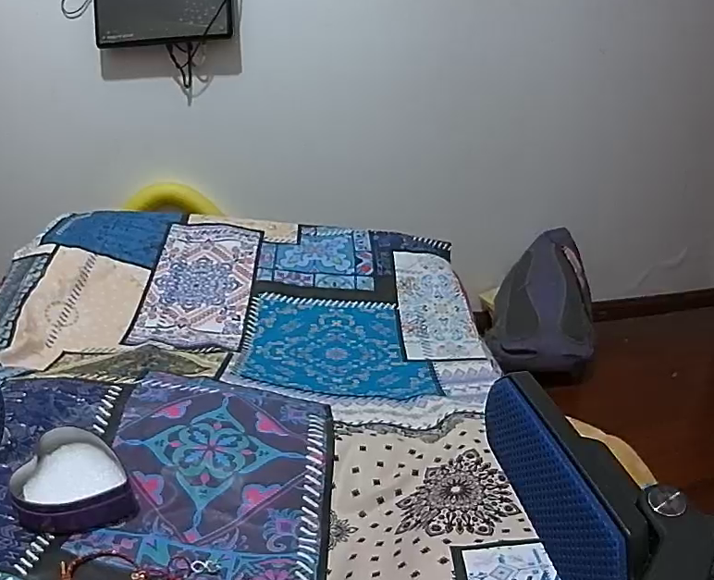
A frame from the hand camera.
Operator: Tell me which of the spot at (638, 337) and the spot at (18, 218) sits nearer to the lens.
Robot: the spot at (18, 218)
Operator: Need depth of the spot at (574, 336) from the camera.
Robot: 5.2 ft
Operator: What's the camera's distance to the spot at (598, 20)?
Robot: 5.2 ft
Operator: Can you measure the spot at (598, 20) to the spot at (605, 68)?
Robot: 0.5 ft
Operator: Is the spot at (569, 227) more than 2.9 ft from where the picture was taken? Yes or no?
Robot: yes
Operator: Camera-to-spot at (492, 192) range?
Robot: 5.8 ft
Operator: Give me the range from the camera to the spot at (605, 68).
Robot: 5.4 ft
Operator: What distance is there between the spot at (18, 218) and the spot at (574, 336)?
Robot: 5.8 ft
